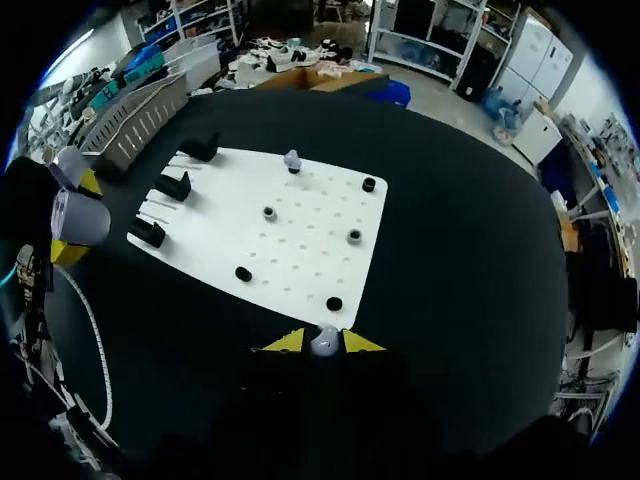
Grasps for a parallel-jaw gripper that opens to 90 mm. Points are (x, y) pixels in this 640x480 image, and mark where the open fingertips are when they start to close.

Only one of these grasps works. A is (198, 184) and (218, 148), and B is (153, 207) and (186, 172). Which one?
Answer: B

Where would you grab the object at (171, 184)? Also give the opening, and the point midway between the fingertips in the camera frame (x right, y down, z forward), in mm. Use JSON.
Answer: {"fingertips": [[155, 210], [196, 175]], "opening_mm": 67, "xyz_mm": [-179, -70, 199]}

